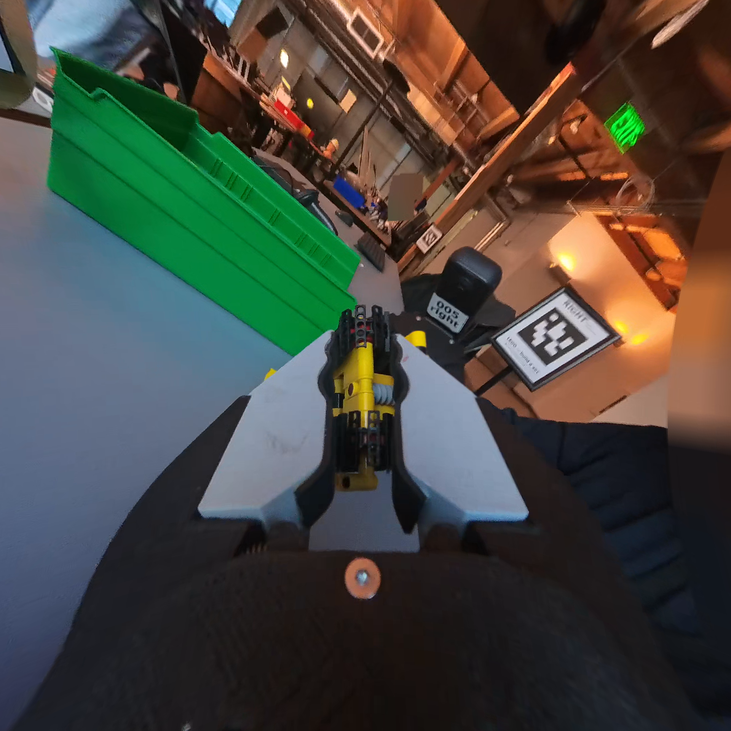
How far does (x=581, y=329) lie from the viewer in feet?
3.25

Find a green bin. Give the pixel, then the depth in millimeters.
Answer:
[190,205], 265 millimeters

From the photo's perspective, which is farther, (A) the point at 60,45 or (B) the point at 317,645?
(A) the point at 60,45

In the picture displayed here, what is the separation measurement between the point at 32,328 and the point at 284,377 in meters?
0.19

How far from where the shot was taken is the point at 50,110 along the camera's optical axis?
1.134 ft

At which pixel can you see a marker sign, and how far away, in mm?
[554,336], 1026 mm

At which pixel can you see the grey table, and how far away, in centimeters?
(99, 356), 19.5 centimeters

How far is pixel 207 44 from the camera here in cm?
257.7

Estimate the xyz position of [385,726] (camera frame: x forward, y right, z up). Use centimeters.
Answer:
(3.7, 0.2, -4.3)

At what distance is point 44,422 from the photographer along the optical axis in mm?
153

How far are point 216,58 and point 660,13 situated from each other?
3.49m

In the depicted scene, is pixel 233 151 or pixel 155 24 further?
pixel 155 24

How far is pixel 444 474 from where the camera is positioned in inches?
2.79

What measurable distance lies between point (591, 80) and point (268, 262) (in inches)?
168.81

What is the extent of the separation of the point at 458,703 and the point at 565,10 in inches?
177.90

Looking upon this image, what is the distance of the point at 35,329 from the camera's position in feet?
0.59

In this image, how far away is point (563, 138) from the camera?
4102mm

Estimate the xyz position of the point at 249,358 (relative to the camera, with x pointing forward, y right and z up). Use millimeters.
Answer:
(296, -112, 7)

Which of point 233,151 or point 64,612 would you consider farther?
point 233,151

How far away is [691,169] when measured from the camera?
3.10 metres
